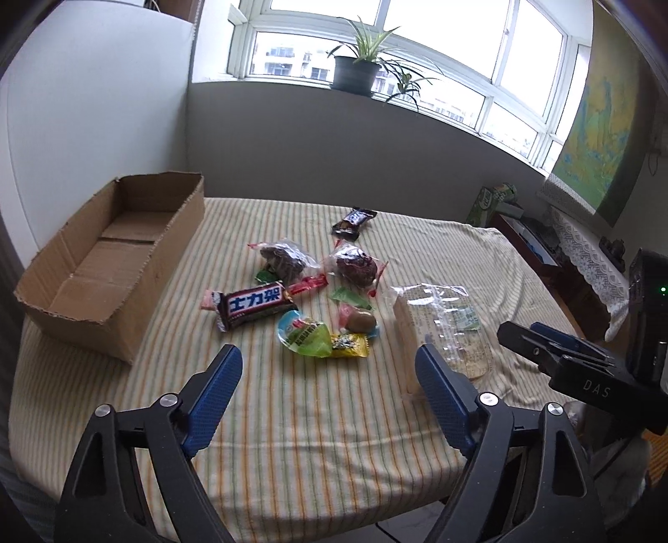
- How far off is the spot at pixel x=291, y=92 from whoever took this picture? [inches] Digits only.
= 23.6
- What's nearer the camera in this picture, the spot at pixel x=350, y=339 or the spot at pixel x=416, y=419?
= spot at pixel x=416, y=419
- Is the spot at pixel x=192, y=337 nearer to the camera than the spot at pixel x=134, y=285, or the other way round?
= spot at pixel x=134, y=285
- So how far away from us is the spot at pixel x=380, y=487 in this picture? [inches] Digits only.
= 5.5
